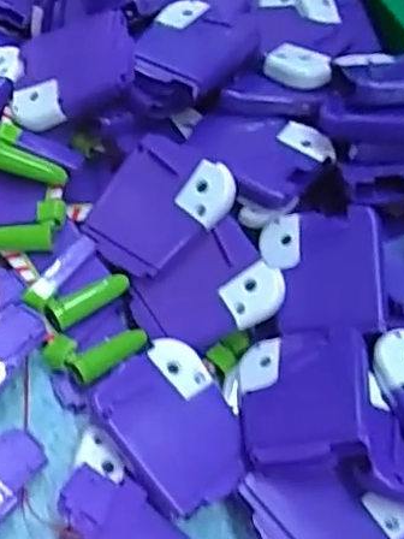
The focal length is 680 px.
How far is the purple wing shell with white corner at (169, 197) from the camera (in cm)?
30.9
